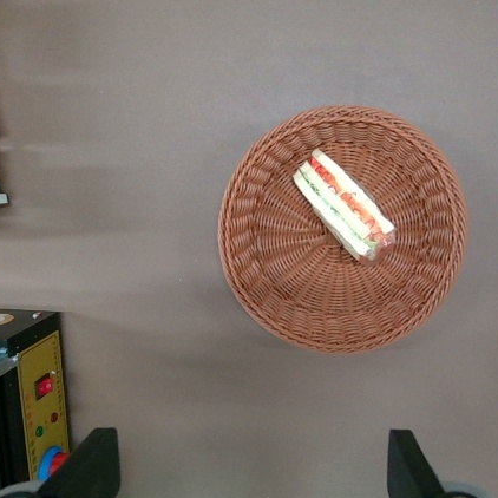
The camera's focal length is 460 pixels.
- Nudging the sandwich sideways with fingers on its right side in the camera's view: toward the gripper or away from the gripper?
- toward the gripper
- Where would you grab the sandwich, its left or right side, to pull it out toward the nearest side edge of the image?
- right
